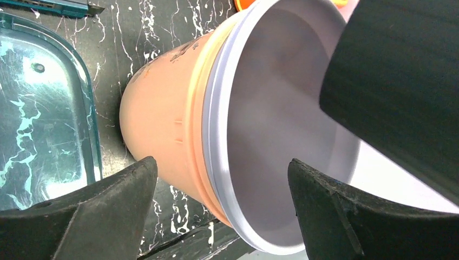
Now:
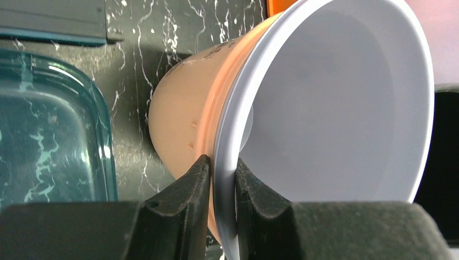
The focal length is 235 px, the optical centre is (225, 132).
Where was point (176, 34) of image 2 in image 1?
[152, 13]
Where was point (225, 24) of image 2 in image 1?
[197, 7]
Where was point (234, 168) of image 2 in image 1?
moved
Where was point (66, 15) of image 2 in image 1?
out of view
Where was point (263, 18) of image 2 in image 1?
[230, 5]
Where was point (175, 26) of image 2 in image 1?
[150, 5]
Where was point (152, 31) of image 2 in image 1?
[129, 8]
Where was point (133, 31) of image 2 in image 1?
[112, 7]
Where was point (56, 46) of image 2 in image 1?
[37, 14]
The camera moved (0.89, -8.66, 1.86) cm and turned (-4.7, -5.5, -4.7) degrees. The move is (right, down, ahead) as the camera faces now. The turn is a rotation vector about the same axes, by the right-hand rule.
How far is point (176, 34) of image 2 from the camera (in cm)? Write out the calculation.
Same point in image 1: (152, 13)
Lens distortion: small
With the camera's turn undone = (152, 13) rotated by (4.7, 5.5, 4.7) degrees = (184, -14)
Disparity in y = -14 - 34 = -48 px
Pixels from centre = -14 - 132 = -146 px
Depth = (focal length × move down - pixels from centre × move ahead) / disparity = (235 × (-8.66) - (-146) × 1.86) / (-48) = (-2035.1 - (-271.56)) / (-48) = -1763.54 / (-48) = 36.7 cm
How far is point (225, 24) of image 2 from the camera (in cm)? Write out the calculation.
Same point in image 1: (197, 7)
Lens distortion: small
With the camera's turn undone = (197, 7) rotated by (4.7, 5.5, 4.7) degrees = (230, -19)
Disparity in y = -19 - 24 = -43 px
Pixels from centre = -19 - 132 = -151 px
Depth = (focal length × move down - pixels from centre × move ahead) / disparity = (235 × (-8.66) - (-151) × 1.86) / (-43) = (-2035.1 - (-280.86)) / (-43) = -1754.24 / (-43) = 40.8 cm
